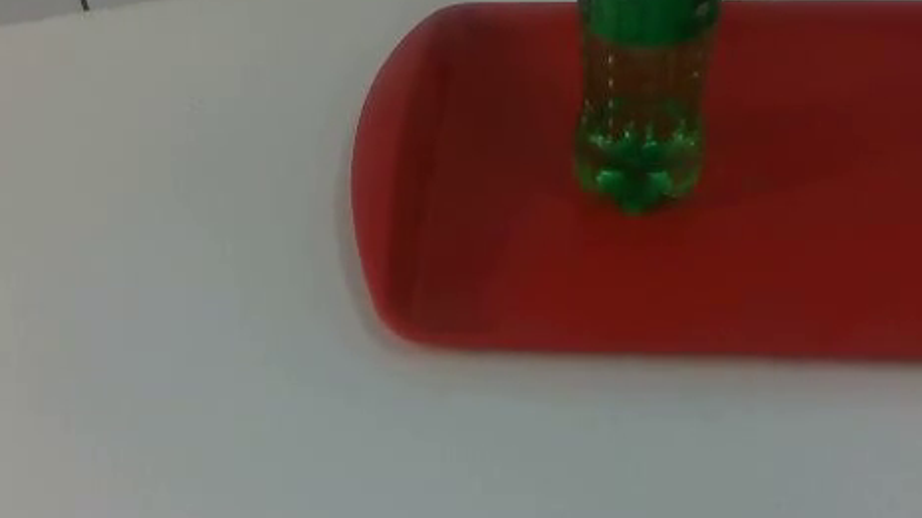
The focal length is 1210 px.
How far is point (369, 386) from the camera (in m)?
0.520
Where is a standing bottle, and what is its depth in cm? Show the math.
Location: (641, 88)
Edge pixels: (581, 58), (708, 61)
Span in pixels = sqrt((708 - 581)^2 + (61 - 58)^2) = 127 px
Physical span ≈ 5.4 cm
Depth = focal length * physical span / span in pixels = 1210 * 5.4 / 127 = 51.4 cm
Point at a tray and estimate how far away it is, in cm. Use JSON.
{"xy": [811, 282], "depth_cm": 54.2}
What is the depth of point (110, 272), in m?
0.573
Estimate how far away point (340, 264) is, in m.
0.568
